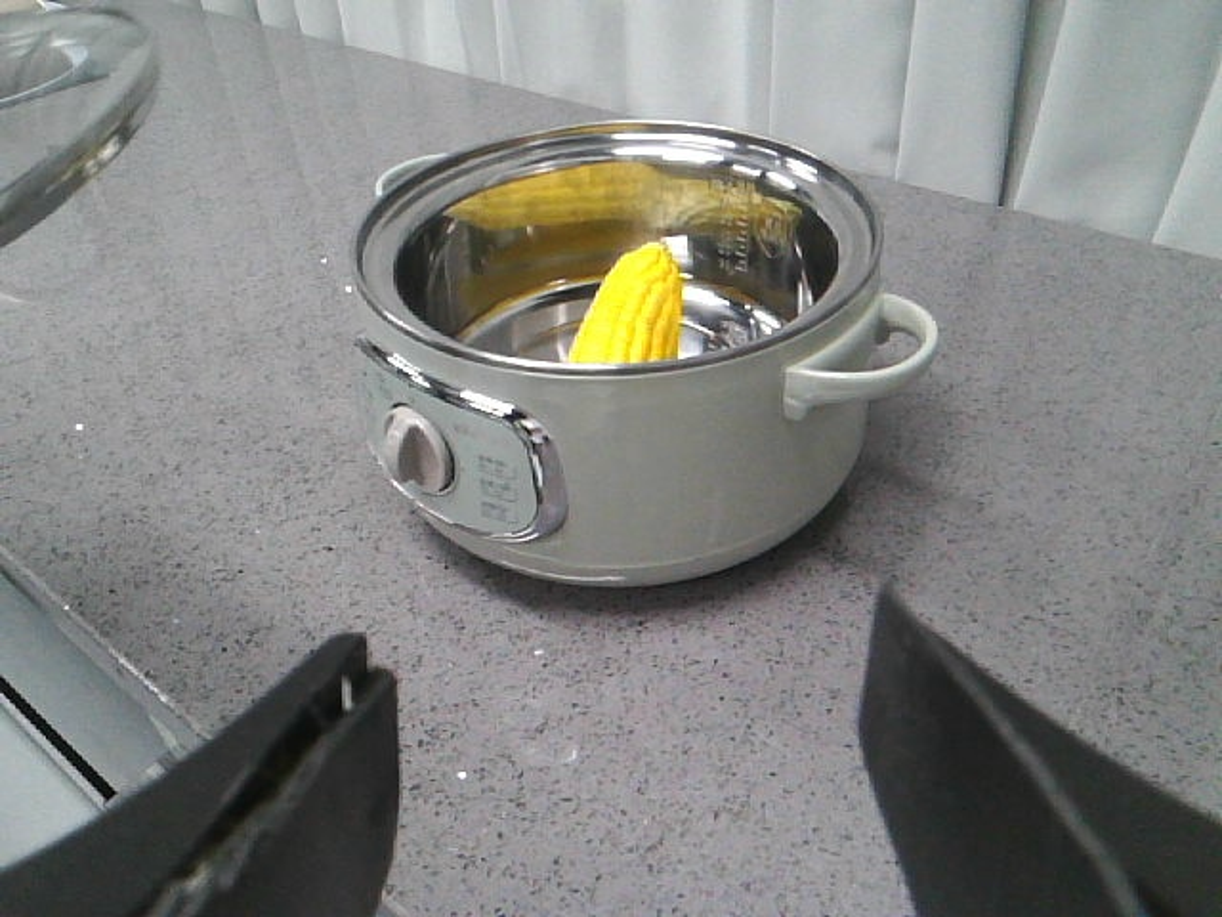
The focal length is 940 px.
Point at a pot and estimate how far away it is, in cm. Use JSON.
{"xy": [669, 469], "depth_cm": 36.7}
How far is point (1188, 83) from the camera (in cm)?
61.0
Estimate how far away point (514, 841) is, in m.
0.346
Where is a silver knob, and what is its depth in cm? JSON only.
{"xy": [417, 457], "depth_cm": 38.5}
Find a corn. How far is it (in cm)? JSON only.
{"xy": [631, 325], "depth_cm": 43.6}
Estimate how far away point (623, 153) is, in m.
0.515
